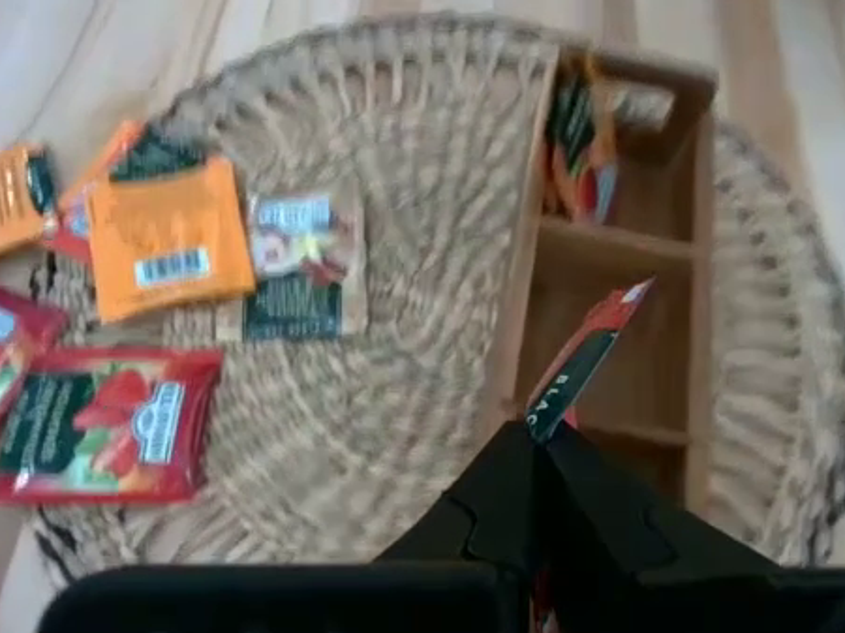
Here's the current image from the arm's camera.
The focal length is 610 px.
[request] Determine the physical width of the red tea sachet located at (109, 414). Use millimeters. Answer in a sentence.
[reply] The true width of the red tea sachet located at (109, 414) is 76 millimeters.
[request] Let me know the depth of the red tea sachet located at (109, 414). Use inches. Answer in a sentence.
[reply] From the viewpoint of this photo, the red tea sachet located at (109, 414) is 9.6 inches away.
